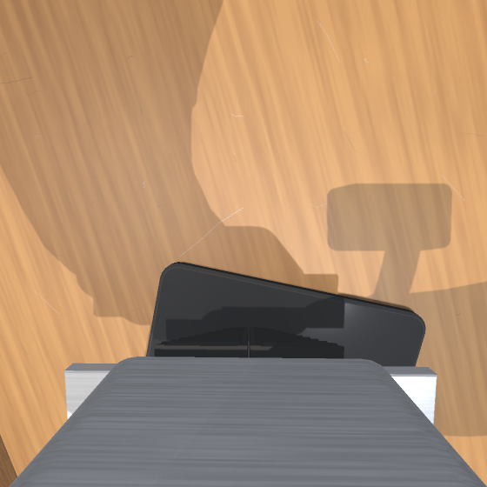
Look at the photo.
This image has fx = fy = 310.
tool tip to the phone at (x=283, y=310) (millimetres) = 26
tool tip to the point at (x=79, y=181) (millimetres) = 123
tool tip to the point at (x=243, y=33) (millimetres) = 153
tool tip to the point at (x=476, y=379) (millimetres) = 133
